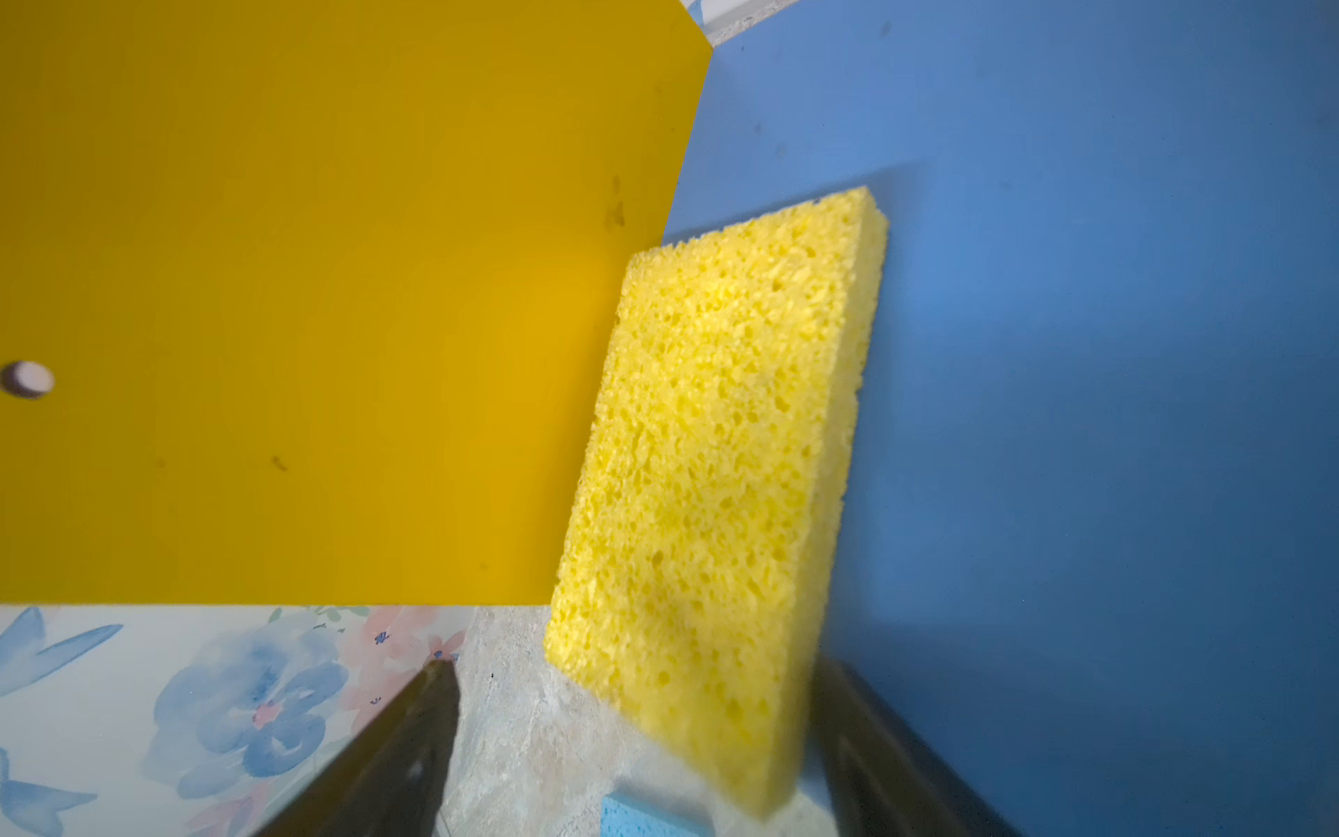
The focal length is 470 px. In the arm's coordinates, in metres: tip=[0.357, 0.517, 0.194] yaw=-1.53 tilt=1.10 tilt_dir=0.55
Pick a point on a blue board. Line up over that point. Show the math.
Blue board: at (1085, 605)
Going straight down, the gripper lands at: (675, 682)
Offset right in the image: about 0.073 m
Offset up in the image: about 0.012 m
Image right, in the arm's axes = (cos(yaw), sin(yaw)) = (cos(-1.53), sin(-1.53)) = (0.041, -0.999)
Image up, in the arm's axes = (-sin(yaw), cos(yaw)) = (0.999, 0.041)
Move = offset right * image right + offset up * image up = 0.073 * (0.041, -0.999) + 0.012 * (0.999, 0.041) = (0.015, -0.072) m
New position = tip + move = (0.357, 0.517) + (0.015, -0.072) = (0.372, 0.445) m
Distance to move = sqrt(0.015^2 + (-0.072)^2) = 0.074 m
Lined up already (within 0.02 m)? 0.074 >= 0.02, so no
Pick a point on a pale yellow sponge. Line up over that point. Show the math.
Pale yellow sponge: at (690, 597)
Going straight down, the gripper lands at: (675, 682)
Offset right in the image: about 0.006 m
Offset up in the image: about 0.017 m
Image right, in the arm's axes = (cos(yaw), sin(yaw)) = (cos(-1.53), sin(-1.53)) = (0.041, -0.999)
Image up, in the arm's axes = (-sin(yaw), cos(yaw)) = (0.999, 0.041)
Move = offset right * image right + offset up * image up = 0.006 * (0.041, -0.999) + 0.017 * (0.999, 0.041) = (0.017, -0.005) m
New position = tip + move = (0.357, 0.517) + (0.017, -0.005) = (0.374, 0.512) m
Distance to move = sqrt(0.017^2 + (-0.005)^2) = 0.018 m
Lined up already (within 0.02 m)? 0.018 < 0.02, so yes
